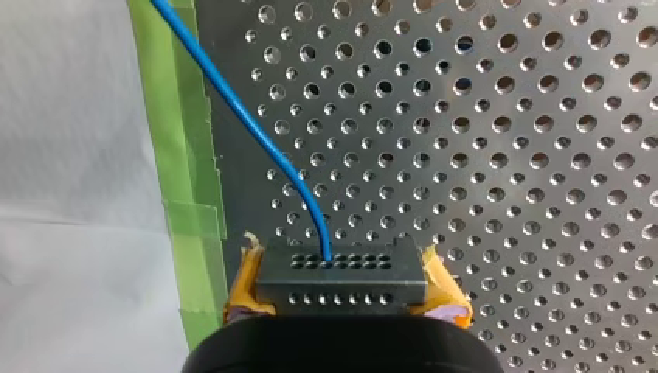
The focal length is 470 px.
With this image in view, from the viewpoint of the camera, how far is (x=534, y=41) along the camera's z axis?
0.223 meters

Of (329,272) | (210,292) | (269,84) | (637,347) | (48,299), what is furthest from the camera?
(48,299)

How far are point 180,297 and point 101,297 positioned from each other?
0.076 meters

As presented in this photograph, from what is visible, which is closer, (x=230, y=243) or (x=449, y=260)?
(x=449, y=260)

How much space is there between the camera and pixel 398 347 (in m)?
0.076

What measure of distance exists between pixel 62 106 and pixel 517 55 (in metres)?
0.278

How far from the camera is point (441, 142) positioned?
257mm

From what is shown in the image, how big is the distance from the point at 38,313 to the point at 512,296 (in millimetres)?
391

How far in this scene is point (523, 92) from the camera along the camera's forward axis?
23.4 cm

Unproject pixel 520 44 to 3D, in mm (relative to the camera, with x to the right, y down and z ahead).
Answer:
(91, -74, 224)

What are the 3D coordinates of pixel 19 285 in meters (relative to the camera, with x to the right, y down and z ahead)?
(-0.271, 0.074, 0.407)

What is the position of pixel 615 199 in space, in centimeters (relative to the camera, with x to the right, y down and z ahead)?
(15.1, 0.0, 24.9)

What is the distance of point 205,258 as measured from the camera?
1.077 feet

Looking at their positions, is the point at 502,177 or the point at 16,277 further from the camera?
the point at 16,277

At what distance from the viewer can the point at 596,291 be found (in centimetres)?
27.6

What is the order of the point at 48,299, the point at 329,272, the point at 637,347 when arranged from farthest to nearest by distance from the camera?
1. the point at 48,299
2. the point at 637,347
3. the point at 329,272

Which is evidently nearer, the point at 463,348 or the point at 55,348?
the point at 463,348

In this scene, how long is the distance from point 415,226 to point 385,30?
113 millimetres

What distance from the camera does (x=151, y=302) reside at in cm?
36.2

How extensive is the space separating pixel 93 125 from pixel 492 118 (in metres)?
0.247

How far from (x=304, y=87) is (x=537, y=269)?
17.1cm

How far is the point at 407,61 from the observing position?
0.239 metres

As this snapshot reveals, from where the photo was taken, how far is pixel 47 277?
38.9 cm
